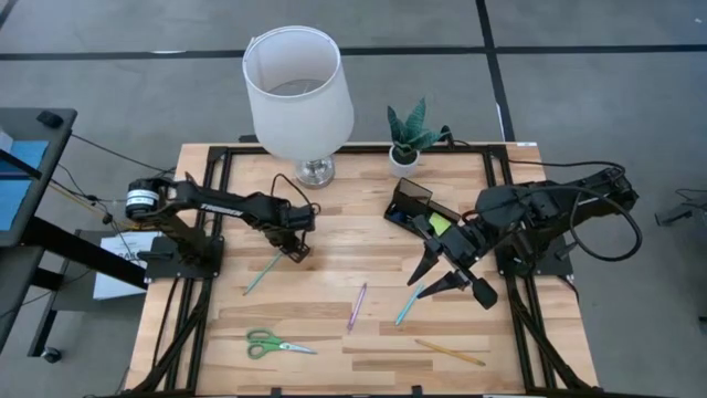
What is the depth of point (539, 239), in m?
0.863
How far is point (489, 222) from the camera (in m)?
0.517
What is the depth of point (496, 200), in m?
0.503
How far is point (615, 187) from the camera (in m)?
0.610
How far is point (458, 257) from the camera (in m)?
0.519
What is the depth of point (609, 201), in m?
0.688
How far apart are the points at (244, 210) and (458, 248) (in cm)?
47.0
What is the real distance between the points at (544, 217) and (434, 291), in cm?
21.0
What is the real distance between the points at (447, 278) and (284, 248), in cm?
54.7
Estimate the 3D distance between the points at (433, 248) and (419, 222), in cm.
4.9
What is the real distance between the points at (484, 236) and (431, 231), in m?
0.088
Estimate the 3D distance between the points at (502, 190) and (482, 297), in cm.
16.2
